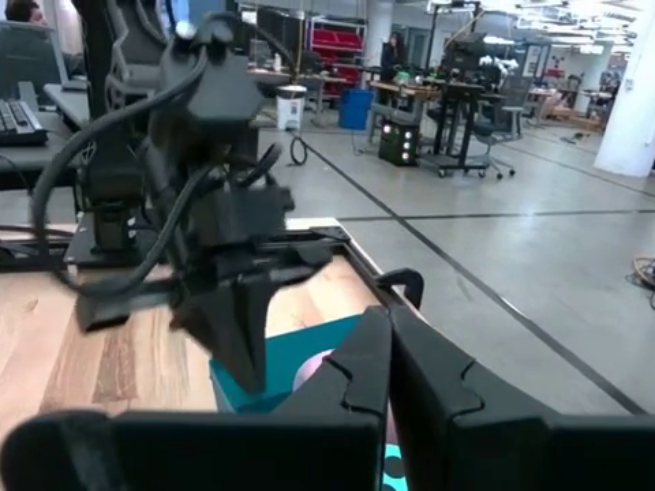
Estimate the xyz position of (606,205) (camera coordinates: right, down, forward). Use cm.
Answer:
(277.2, -40.0, 426.9)

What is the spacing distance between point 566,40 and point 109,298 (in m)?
6.351

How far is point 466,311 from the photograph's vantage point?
7.343 ft

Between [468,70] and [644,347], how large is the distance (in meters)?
3.160

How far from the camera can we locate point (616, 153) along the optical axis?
499.6 cm

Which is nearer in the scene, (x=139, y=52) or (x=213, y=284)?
(x=213, y=284)

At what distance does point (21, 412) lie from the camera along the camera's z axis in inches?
16.07

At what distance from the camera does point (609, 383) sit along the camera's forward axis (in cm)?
181.2

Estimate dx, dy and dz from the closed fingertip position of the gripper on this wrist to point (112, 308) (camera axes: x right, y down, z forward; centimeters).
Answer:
(-14.2, 1.9, 15.7)

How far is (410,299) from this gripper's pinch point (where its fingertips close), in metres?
0.565

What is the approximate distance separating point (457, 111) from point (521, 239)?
6.508 feet

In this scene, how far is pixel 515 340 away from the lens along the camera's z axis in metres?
2.046

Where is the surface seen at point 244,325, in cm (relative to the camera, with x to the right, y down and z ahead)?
(-5.7, 5.6, 31.2)

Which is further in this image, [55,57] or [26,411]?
[55,57]

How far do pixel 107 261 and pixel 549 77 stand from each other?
612.4cm

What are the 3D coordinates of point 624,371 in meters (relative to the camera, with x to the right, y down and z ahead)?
(1.318, 0.560, 1.901)

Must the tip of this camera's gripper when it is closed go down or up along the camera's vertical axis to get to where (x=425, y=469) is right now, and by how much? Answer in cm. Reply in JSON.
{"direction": "down", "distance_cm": 1.8}

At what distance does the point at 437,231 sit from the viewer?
3.207 meters

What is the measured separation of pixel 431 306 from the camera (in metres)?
2.265

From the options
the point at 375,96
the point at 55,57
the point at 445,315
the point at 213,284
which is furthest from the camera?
the point at 375,96

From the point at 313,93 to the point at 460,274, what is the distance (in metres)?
4.377

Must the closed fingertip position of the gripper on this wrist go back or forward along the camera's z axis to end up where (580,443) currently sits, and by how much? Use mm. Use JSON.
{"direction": "back", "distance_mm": 74}

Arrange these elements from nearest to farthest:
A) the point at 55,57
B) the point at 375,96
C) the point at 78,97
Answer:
the point at 78,97 < the point at 55,57 < the point at 375,96

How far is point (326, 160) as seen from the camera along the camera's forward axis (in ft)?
15.727

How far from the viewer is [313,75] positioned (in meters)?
5.653

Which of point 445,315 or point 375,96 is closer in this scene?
point 445,315

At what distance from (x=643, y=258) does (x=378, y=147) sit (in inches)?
126.84
